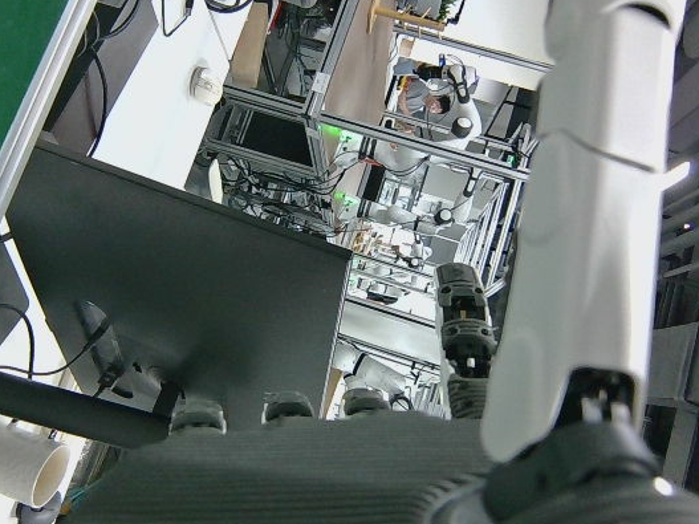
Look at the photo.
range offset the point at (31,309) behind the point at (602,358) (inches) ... 27.7
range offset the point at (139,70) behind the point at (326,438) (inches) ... 30.8
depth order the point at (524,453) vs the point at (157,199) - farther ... point at (157,199)
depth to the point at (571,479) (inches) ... 3.2
